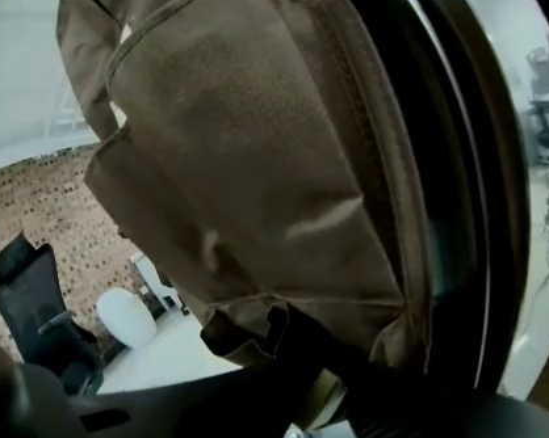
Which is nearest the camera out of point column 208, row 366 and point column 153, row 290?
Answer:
point column 208, row 366
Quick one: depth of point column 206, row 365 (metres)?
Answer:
0.97 m
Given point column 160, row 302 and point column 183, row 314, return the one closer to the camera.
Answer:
point column 183, row 314
